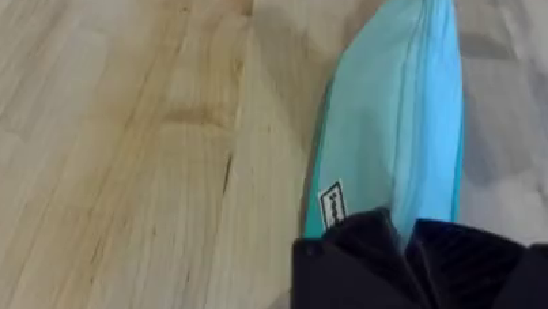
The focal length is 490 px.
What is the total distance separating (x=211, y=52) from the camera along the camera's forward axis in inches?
14.35

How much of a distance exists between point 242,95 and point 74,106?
0.11 metres

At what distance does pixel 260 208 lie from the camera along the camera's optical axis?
289mm

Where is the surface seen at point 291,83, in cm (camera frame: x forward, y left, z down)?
(35.7, -1.3, -5.1)

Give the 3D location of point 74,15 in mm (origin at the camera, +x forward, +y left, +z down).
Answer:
(365, 144, -100)

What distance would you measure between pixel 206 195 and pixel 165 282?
0.188ft

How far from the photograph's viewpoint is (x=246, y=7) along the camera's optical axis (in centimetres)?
40.2

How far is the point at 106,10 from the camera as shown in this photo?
0.37 m

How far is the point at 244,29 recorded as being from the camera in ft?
1.26

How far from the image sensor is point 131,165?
295mm

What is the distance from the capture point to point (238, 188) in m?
0.30

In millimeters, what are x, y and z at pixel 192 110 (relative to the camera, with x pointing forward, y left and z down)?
(327, 53, -28)

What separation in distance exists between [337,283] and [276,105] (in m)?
0.23

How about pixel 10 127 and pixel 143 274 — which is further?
pixel 10 127

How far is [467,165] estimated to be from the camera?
33.6 centimetres

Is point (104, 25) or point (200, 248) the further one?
point (104, 25)

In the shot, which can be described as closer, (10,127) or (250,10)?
(10,127)

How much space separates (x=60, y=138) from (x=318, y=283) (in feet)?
0.75

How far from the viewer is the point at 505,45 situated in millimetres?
428

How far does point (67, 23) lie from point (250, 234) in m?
0.21

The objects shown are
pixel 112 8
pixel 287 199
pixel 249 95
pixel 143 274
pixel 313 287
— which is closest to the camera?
pixel 313 287

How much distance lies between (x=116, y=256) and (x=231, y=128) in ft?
0.36

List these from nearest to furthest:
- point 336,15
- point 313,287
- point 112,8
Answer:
point 313,287 → point 112,8 → point 336,15
